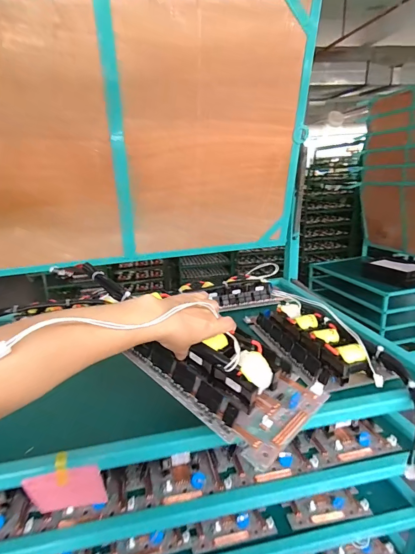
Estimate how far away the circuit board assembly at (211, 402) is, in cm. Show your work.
Opposite edges: (135, 347), (274, 462)
Physical size ≈ 22.4 cm
Size in the image = √((274 − 135)² + (462 − 347)²) = 180 px
Focal length ≈ 340 px
Depth = focal length × physical size ÷ size in the image = 340 × 22.4 ÷ 180 = 42.3 cm
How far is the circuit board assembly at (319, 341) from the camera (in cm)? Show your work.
Opposite edges: (279, 302), (387, 380)
Physical size ≈ 24.1 cm
Size in the image = √((387 − 279)² + (380 − 302)²) = 133 px
Depth = focal length × physical size ÷ size in the image = 340 × 24.1 ÷ 133 = 61.6 cm
